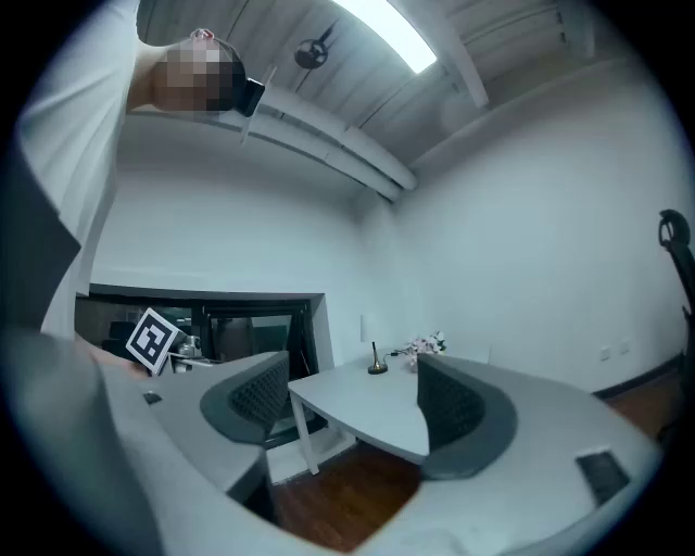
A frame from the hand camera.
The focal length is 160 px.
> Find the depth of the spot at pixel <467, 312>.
115.5 cm
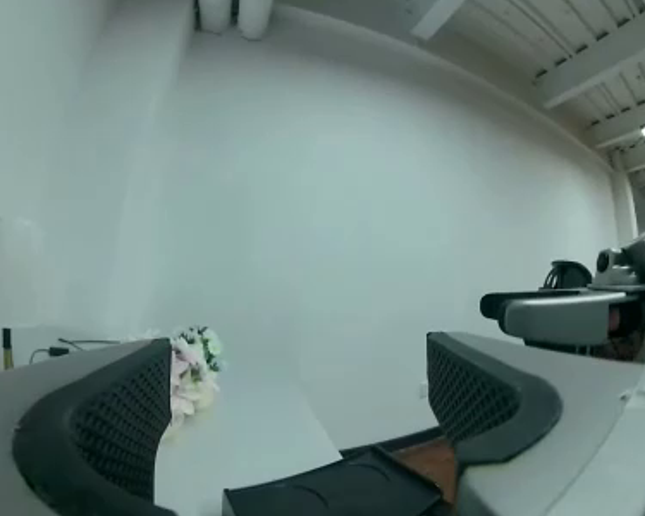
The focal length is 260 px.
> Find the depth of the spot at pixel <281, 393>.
68.6 cm
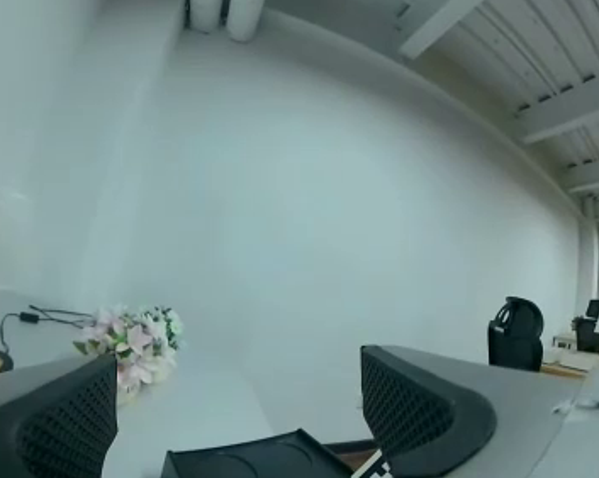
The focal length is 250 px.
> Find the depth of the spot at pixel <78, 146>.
70.7 cm
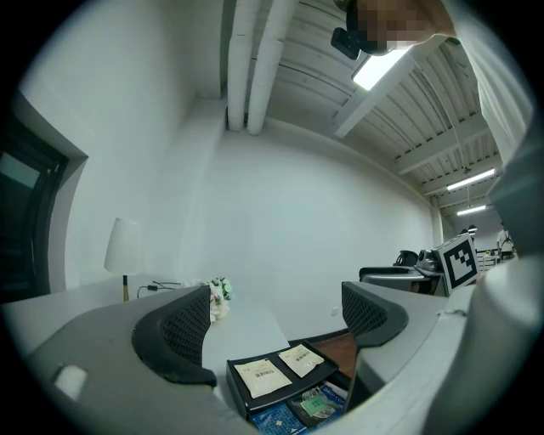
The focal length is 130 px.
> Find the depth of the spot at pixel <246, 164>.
121.6 cm
